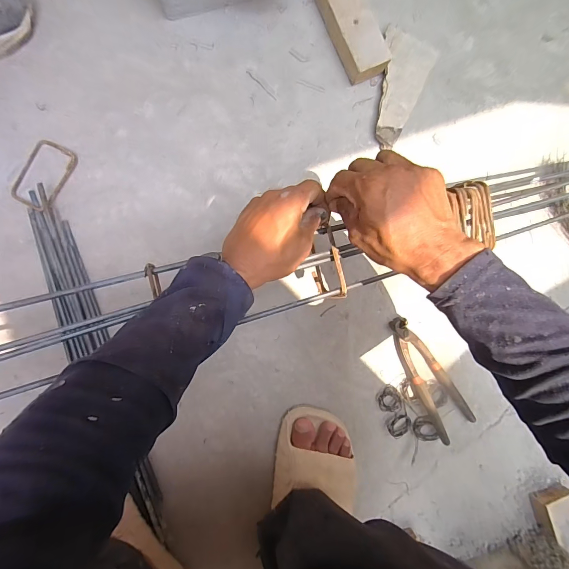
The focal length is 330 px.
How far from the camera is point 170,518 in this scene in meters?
0.524

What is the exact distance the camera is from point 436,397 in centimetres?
56.1

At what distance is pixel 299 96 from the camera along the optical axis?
0.521 meters

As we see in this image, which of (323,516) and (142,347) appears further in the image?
(323,516)

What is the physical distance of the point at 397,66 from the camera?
516 millimetres

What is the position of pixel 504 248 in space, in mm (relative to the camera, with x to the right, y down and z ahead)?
(388, -63, 581)

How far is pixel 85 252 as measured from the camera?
0.502 m

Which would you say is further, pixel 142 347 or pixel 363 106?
pixel 363 106

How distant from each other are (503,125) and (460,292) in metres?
0.464

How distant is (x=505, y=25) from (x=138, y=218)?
0.673m

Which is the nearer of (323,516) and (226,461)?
(323,516)

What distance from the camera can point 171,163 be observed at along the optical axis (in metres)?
0.508

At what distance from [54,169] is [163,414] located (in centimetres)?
43.4

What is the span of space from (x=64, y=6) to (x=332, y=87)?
412 millimetres

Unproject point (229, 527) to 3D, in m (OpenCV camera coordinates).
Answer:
(-0.091, 0.399, 0.541)

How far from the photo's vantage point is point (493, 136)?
555 mm

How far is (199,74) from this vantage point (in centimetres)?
50.7

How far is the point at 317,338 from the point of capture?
545mm

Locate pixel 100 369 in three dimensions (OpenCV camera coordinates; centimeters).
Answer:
(-12.9, 6.0, 23.1)

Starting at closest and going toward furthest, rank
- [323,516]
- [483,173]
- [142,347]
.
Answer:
[142,347] → [323,516] → [483,173]

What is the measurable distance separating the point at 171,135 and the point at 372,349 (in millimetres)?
469

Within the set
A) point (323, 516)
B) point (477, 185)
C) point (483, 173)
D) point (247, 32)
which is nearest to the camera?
point (323, 516)

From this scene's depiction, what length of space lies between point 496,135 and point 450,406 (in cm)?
46.7
